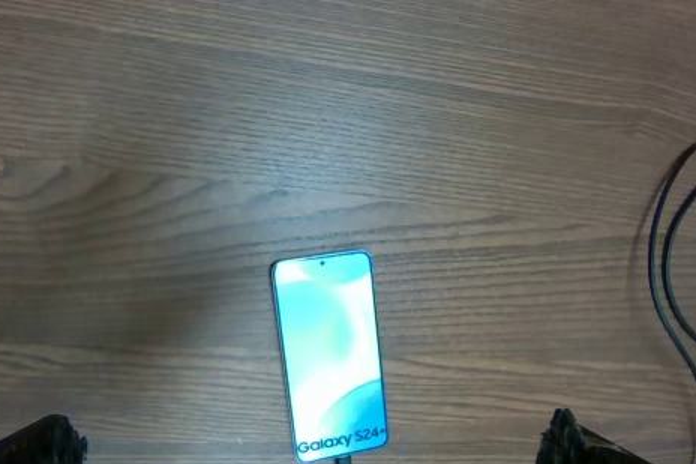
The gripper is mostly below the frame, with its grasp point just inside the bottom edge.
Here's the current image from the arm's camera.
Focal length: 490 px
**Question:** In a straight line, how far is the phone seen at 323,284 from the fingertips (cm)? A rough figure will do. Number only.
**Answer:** 27

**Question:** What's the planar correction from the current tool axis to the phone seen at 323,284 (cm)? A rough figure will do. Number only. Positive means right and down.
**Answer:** [1, 10]

